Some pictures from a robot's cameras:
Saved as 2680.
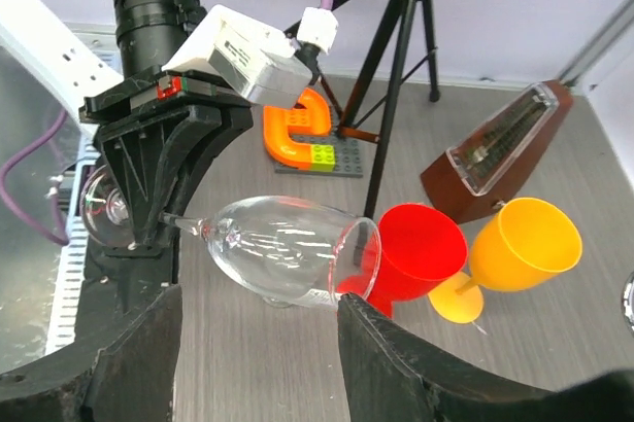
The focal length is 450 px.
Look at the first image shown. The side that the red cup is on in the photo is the right.
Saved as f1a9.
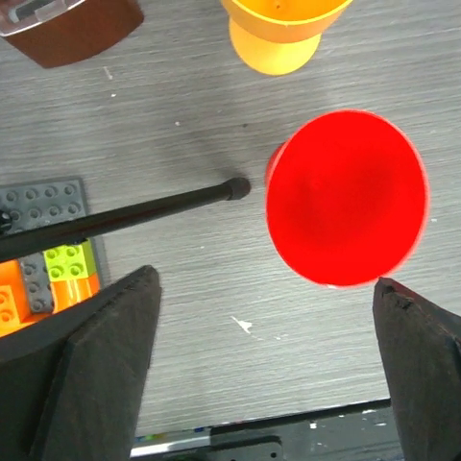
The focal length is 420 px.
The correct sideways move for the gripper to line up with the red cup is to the right.
